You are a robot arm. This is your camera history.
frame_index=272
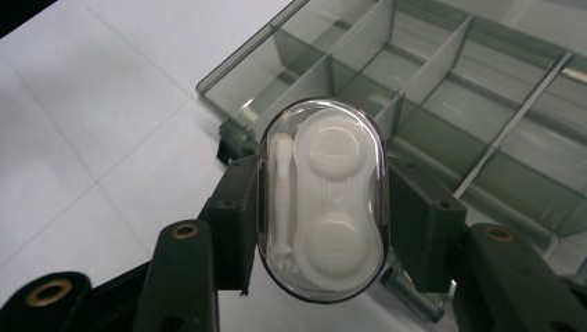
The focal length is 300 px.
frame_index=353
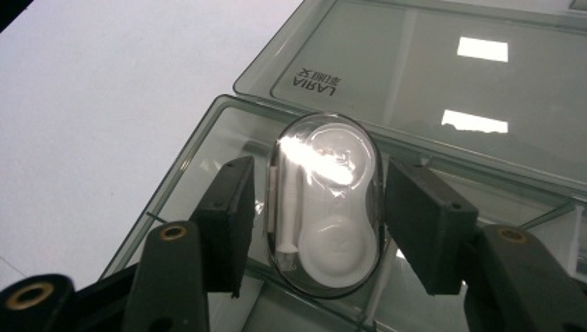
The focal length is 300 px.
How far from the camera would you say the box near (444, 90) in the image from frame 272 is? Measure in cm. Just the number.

19.0

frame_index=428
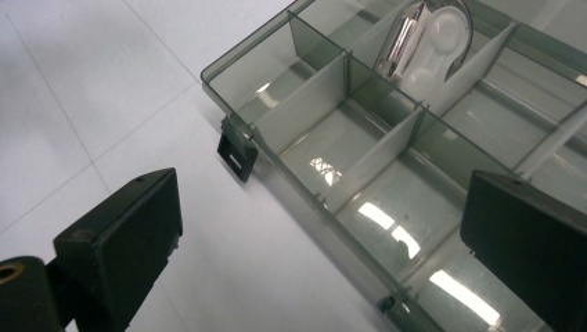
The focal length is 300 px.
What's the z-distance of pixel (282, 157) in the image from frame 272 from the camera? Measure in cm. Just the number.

8.3

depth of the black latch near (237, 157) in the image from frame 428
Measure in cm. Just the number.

17.1

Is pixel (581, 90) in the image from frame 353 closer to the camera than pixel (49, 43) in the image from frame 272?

Yes.

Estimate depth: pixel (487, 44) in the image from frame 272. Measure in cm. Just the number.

16.8

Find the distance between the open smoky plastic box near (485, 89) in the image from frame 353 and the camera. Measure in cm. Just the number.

16.4

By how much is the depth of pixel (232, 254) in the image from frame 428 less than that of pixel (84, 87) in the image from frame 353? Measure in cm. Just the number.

6.2

